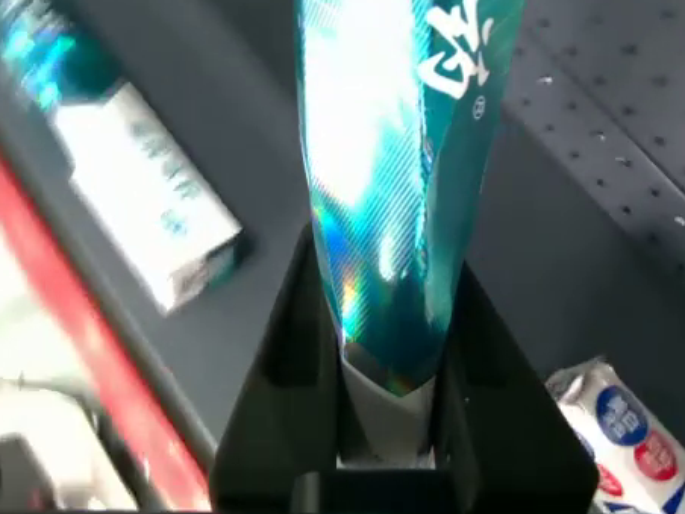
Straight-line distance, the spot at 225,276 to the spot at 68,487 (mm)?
Looks like 787 millimeters.
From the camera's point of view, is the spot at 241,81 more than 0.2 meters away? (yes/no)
yes
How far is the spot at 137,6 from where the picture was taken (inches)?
I'd estimate 13.0 inches.
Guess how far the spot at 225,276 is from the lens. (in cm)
Maybe 26.2 centimeters.
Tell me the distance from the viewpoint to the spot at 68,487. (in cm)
Close to 82.9 centimeters.
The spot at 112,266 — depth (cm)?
About 25.6 centimeters from the camera.
